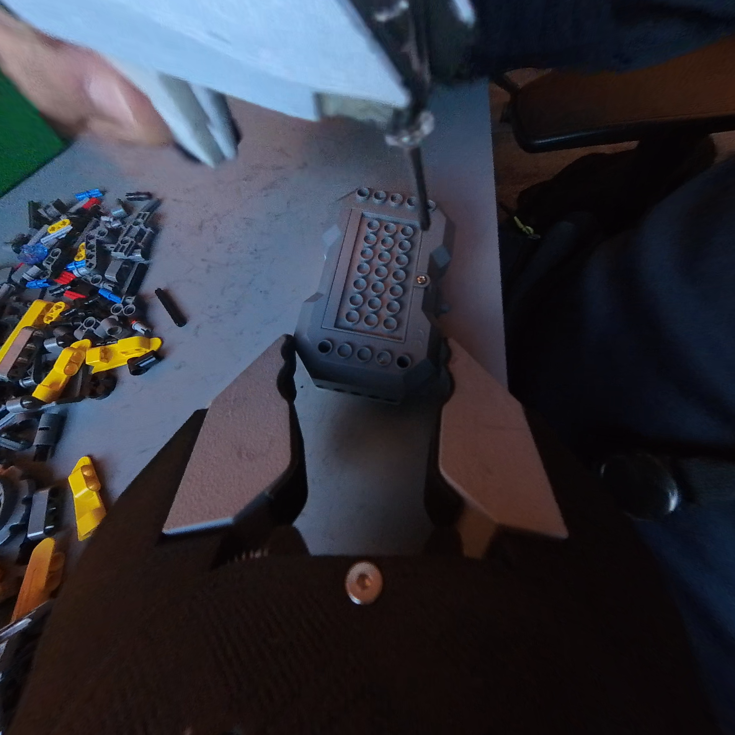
From the camera, how far is the brass screw @ (422, 279), in cm?

13.6 cm

Next: the dark grey studded block @ (378, 286) or the green mat @ (20, 131), which is closer to the camera?

the dark grey studded block

please estimate depth for the grey table @ (238, 238)
In cm, please.

20.2 cm

Need to know if the spot at pixel (591, 276) is further from the camera than the spot at pixel (54, 21).

yes

Looking at this photo, is the spot at pixel (108, 100) farther from the camera than the spot at pixel (726, 723)?

no

